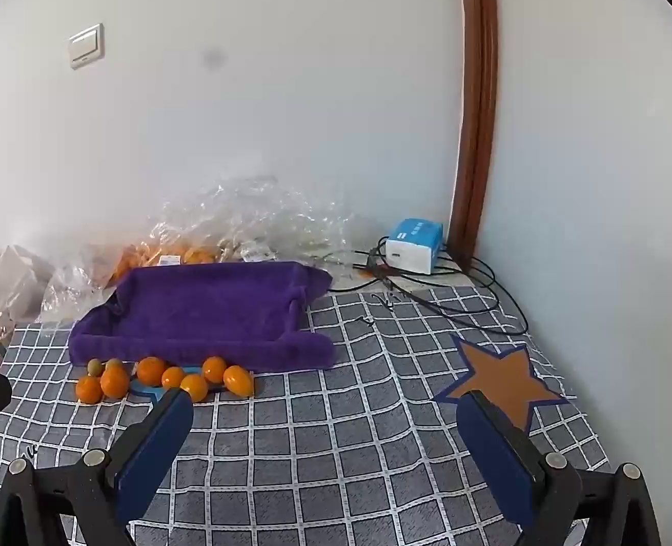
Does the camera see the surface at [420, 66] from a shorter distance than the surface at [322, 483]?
No.

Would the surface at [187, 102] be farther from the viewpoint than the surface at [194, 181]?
No.

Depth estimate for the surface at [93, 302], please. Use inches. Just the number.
17.9

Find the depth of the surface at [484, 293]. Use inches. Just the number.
21.0

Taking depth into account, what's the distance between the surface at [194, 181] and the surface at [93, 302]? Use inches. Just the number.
12.6

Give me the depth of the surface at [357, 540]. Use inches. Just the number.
7.8

